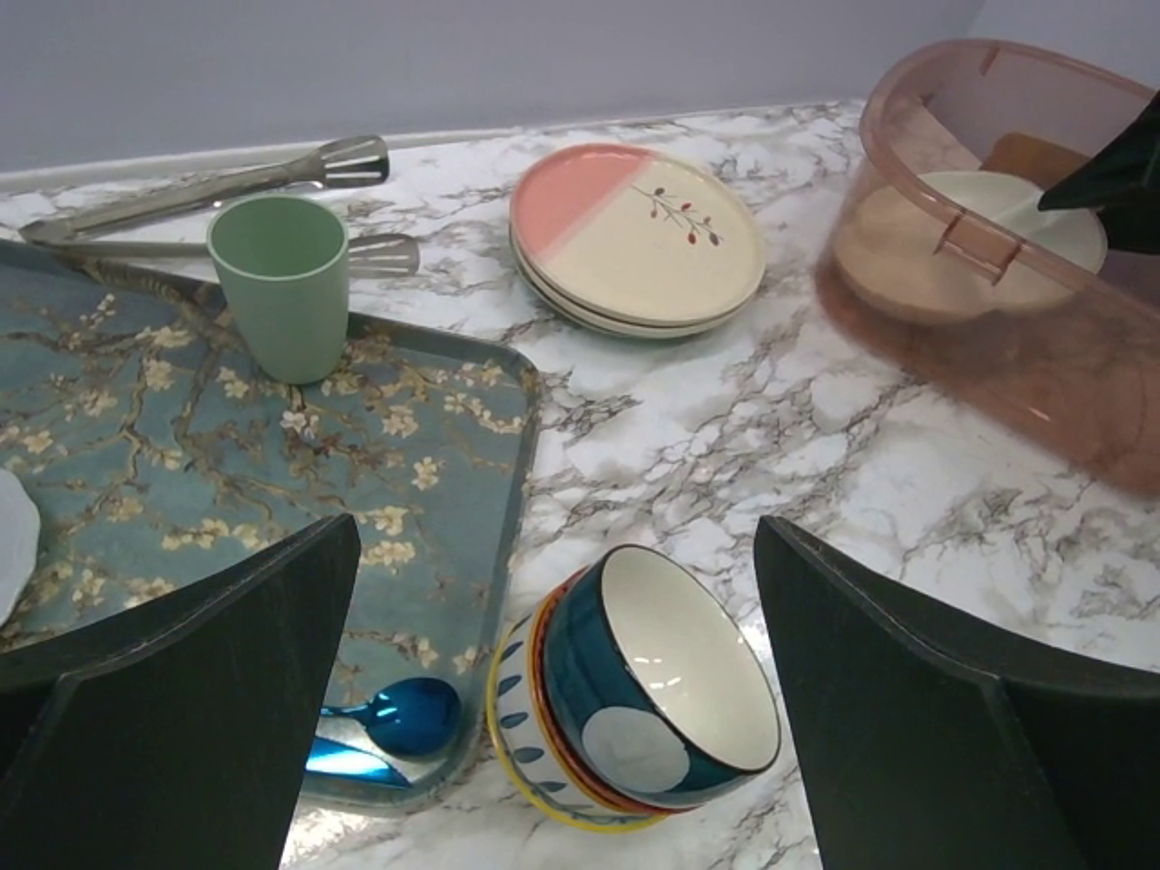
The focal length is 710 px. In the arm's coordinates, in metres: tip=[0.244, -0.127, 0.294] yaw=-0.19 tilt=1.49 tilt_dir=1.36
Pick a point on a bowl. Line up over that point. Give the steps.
Bowl: at (658, 693)
Spot straight below the gripper: (484, 777)
Offset right in the image ~ 0.059 m
Offset up in the image ~ 0.007 m
Image right, in the arm's axes = (cos(yaw), sin(yaw)) = (cos(-0.19), sin(-0.19)) = (0.982, -0.189)
Image up, in the arm's axes = (-sin(yaw), cos(yaw)) = (0.189, 0.982)
Move = offset right * image right + offset up * image up = 0.059 * (0.982, -0.189) + 0.007 * (0.189, 0.982) = (0.059, -0.004) m
Goal = tip + move = (0.244, -0.127) + (0.059, -0.004) = (0.303, -0.131) m
Length of the move = sqrt(0.059**2 + (-0.004)**2) = 0.059 m
Lined up before the move (within 0.02 m)? 0.059 >= 0.02, so no
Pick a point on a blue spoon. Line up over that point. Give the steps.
Blue spoon: at (408, 716)
Spot straight below the gripper: (484, 777)
Offset right in the image ~ -0.042 m
Offset up in the image ~ 0.022 m
Image right, in the arm's axes = (cos(yaw), sin(yaw)) = (cos(-0.19), sin(-0.19)) = (0.982, -0.189)
Image up, in the arm's axes = (-sin(yaw), cos(yaw)) = (0.189, 0.982)
Move = offset right * image right + offset up * image up = -0.042 * (0.982, -0.189) + 0.022 * (0.189, 0.982) = (-0.037, 0.030) m
Goal = tip + move = (0.244, -0.127) + (-0.037, 0.030) = (0.207, -0.097) m
Length of the move = sqrt((-0.037)**2 + 0.030**2) = 0.048 m
Lined up before the move (within 0.02 m)? 0.048 >= 0.02, so no
